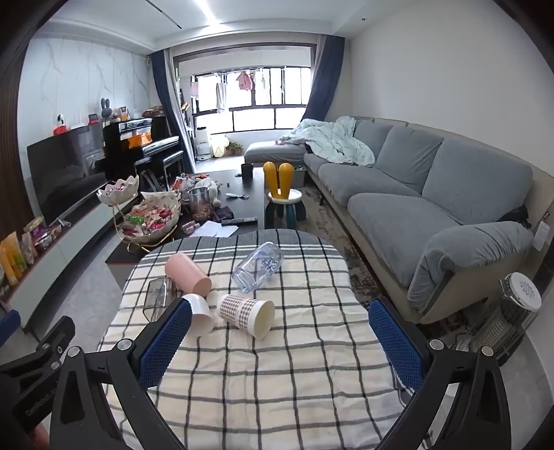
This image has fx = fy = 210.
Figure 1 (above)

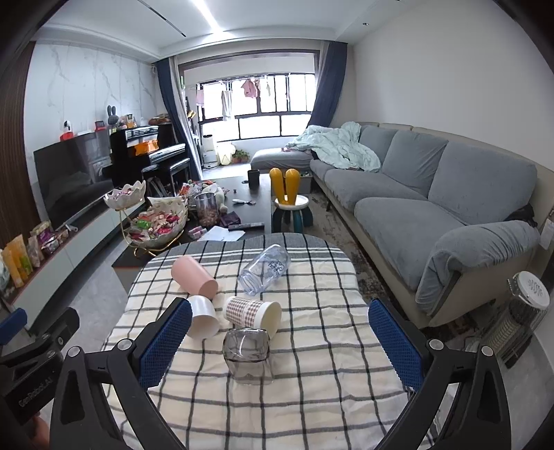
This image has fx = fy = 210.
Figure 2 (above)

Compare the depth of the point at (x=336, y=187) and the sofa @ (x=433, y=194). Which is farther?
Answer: The point at (x=336, y=187), by depth.
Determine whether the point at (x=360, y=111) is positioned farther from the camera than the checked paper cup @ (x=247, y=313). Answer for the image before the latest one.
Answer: Yes.
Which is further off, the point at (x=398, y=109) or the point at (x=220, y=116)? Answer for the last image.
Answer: The point at (x=220, y=116) is further.
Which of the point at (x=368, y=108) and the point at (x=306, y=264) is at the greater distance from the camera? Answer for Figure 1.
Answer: The point at (x=368, y=108), by depth.
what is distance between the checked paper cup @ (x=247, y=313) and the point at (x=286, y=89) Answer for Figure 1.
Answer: approx 15.6 ft
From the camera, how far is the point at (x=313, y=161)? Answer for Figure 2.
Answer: Around 7.4 ft.
